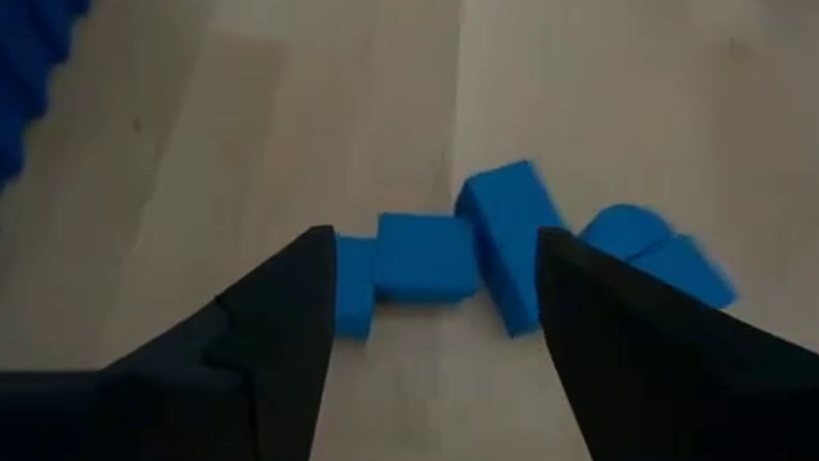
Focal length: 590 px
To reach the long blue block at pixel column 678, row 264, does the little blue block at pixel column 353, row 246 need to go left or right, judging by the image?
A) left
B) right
B
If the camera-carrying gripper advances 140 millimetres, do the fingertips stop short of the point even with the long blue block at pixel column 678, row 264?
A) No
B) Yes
A
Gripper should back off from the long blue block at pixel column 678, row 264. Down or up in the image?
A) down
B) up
B
